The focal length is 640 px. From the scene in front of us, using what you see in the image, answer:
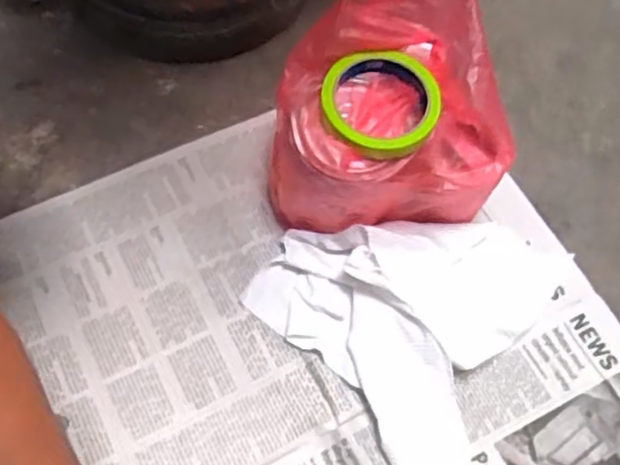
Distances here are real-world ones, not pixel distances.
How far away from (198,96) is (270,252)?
0.661 feet

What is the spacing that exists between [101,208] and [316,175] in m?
0.23

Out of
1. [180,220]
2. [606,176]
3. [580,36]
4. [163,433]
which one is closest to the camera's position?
[163,433]

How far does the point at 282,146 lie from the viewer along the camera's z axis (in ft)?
1.80

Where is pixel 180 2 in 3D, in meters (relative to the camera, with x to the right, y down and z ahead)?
(-0.134, -0.239, 0.657)

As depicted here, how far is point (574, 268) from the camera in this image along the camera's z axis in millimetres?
640

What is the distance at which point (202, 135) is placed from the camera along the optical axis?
2.229 feet

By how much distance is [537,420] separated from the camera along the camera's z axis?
0.57 meters

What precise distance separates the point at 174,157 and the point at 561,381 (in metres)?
0.43

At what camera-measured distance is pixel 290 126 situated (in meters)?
0.52

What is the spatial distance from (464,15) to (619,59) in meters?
0.33

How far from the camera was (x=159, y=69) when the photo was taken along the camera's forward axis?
703 mm

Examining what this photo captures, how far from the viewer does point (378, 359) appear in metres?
0.57

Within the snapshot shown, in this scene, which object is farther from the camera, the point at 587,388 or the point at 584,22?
the point at 584,22

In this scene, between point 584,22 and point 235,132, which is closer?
point 235,132

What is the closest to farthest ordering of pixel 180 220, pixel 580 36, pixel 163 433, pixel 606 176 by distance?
pixel 163 433
pixel 180 220
pixel 606 176
pixel 580 36

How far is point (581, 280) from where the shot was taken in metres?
0.64

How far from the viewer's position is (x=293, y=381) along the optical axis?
570 millimetres

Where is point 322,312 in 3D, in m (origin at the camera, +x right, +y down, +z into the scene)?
(0.011, 0.073, 0.586)

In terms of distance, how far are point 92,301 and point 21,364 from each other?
27.0 centimetres

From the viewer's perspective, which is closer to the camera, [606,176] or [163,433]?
[163,433]

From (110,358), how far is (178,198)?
17.0 centimetres

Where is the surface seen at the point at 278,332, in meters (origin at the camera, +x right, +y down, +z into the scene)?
(-0.029, 0.091, 0.584)
